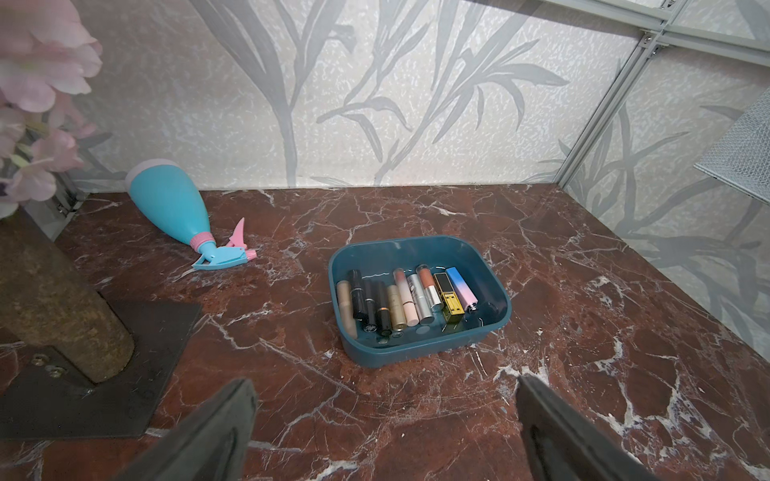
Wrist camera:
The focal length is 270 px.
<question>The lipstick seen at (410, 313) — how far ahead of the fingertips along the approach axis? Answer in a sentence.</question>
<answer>The gripper's remaining advance to be level with the lipstick seen at (410, 313) is 24.4cm.</answer>
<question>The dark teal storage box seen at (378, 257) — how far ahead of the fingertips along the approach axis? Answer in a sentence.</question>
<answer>The gripper's remaining advance to be level with the dark teal storage box is 31.0cm.</answer>
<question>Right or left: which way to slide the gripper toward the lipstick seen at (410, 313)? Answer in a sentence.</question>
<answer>To line up with the lipstick seen at (410, 313), the gripper must shift right.</answer>
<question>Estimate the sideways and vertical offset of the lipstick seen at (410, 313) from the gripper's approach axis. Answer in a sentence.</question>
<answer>To center the lipstick seen at (410, 313) on the tool axis, the gripper moves 4.0cm to the right and 18.0cm down.</answer>
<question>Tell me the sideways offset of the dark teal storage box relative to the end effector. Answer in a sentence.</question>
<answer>Compared with the fingertips, the dark teal storage box sits off to the side by 0.7cm to the left.</answer>
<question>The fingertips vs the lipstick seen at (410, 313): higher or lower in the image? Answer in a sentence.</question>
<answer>The fingertips are lower in the image.</answer>
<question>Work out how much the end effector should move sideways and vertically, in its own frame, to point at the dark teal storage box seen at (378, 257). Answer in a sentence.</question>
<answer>The alignment correction needed for the dark teal storage box seen at (378, 257) in the gripper's frame is 0.7cm to the left and 13.2cm down.</answer>
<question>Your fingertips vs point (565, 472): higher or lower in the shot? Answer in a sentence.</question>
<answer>In the shot, the fingertips appear higher than point (565, 472).</answer>
